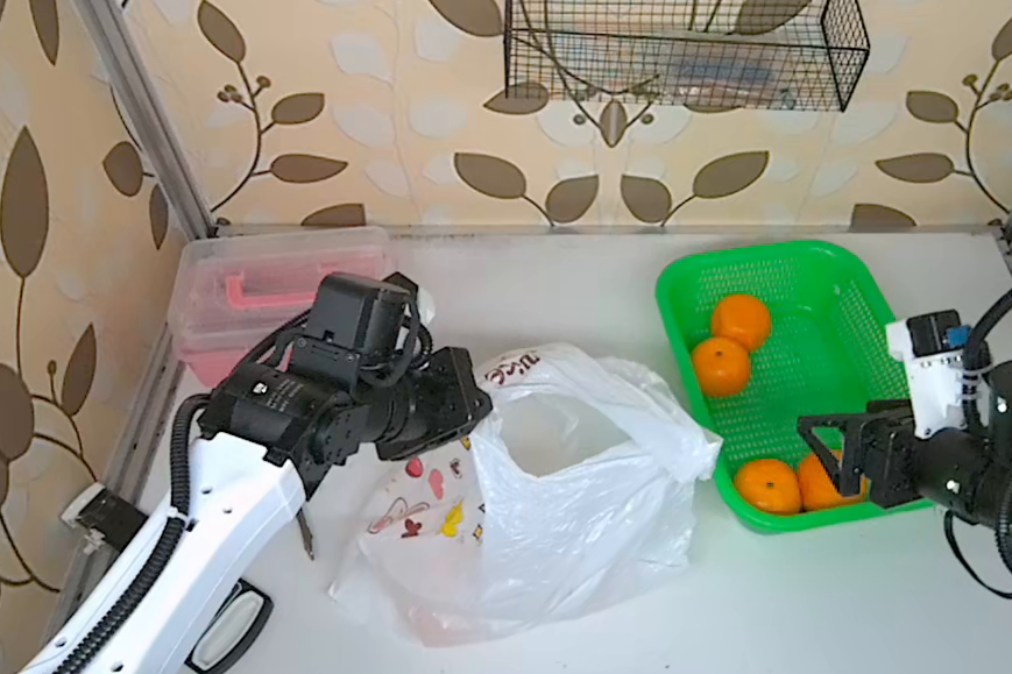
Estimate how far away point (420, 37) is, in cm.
103.1
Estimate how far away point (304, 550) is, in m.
0.922
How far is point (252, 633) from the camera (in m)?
0.862
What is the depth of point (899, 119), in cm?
112.6
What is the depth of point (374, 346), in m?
0.599
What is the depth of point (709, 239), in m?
1.224
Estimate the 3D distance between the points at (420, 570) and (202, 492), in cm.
36.6
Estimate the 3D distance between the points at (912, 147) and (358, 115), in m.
0.734
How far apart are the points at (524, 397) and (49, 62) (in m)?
0.649
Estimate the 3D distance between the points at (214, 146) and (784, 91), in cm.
75.5
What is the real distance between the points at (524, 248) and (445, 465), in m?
0.459
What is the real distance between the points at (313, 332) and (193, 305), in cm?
53.0
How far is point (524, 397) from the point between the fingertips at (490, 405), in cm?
3.4
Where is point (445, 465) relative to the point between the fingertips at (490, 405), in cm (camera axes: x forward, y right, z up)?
6.4, -4.9, -6.5
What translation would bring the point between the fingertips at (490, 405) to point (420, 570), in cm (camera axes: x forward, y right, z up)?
4.3, -7.0, -16.2
